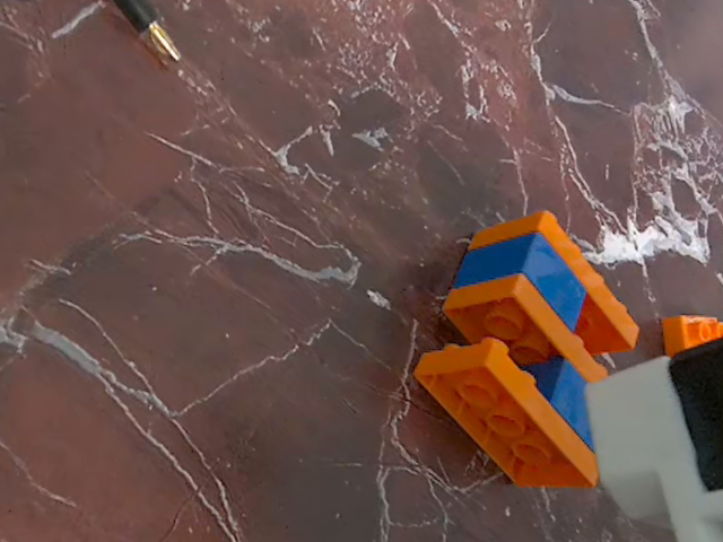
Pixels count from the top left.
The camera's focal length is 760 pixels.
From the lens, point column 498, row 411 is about 28 cm away.
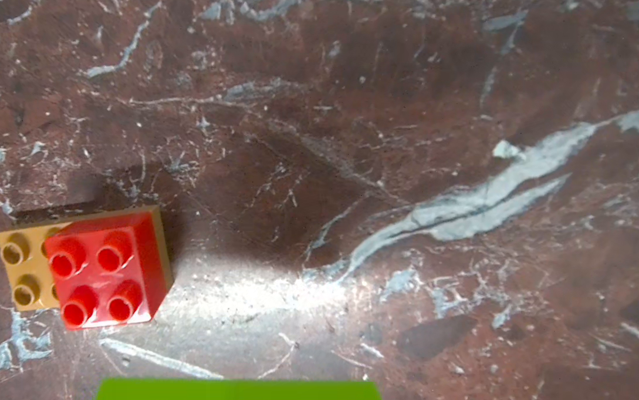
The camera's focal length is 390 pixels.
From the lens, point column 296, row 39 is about 14 cm away.
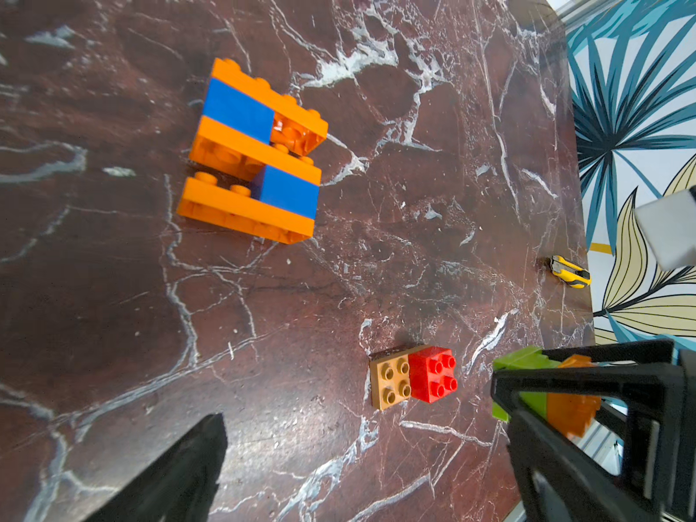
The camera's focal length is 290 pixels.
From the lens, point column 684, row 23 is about 45 cm away.
